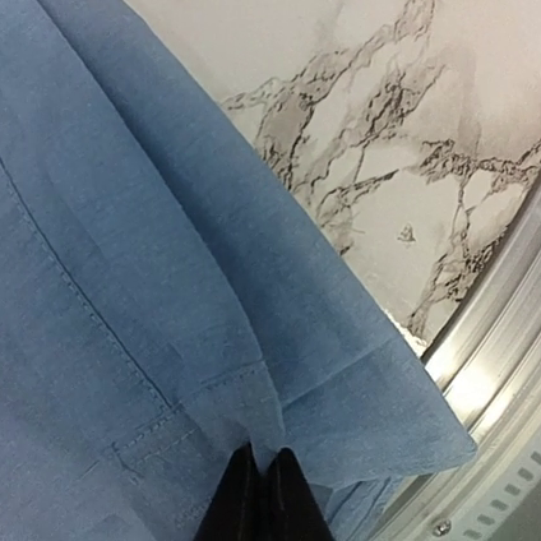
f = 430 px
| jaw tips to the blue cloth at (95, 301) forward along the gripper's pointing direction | 3 centimetres |
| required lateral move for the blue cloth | Left |
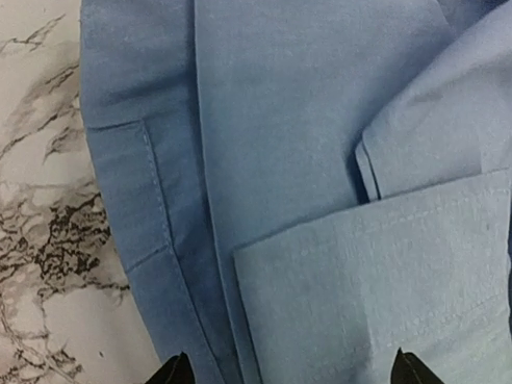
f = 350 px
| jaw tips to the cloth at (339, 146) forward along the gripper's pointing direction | 4 centimetres |
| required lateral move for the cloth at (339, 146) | Right |
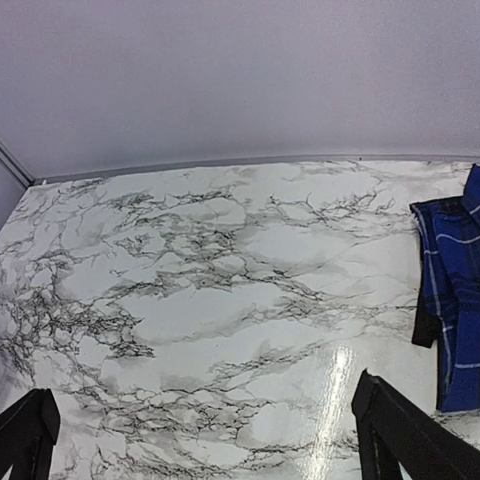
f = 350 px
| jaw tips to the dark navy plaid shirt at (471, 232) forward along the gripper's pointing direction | 17 centimetres |
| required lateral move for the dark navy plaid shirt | Right |
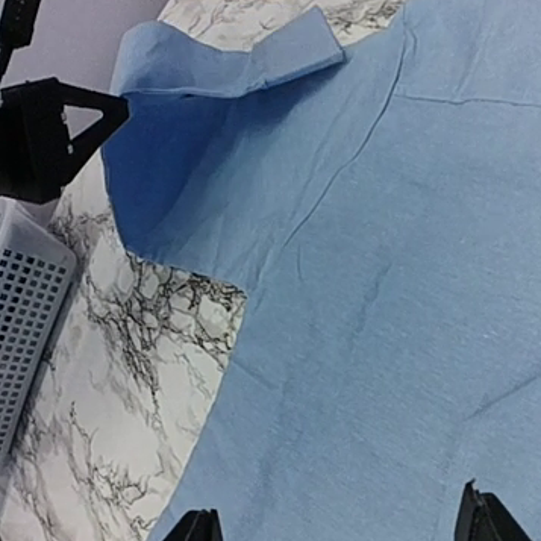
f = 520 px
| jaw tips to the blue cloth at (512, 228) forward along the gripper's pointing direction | 17 centimetres |
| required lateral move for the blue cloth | Right |
